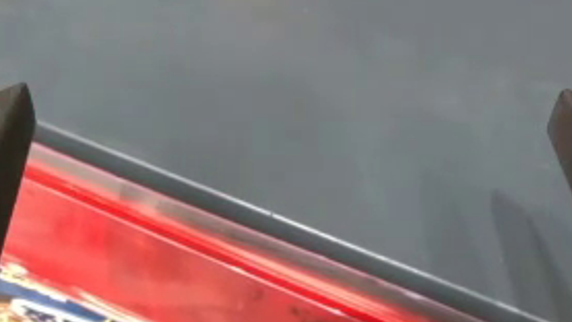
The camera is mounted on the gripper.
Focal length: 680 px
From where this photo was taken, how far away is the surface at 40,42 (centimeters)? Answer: 19.3cm.
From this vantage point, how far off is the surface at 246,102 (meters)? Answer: Estimated at 0.185m.
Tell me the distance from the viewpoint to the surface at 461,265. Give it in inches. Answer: Roughly 6.3in.
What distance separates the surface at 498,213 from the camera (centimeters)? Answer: Maybe 16.9cm.
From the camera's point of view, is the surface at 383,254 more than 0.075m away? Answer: yes
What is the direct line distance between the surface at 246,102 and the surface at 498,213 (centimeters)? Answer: Estimated: 7.0cm.
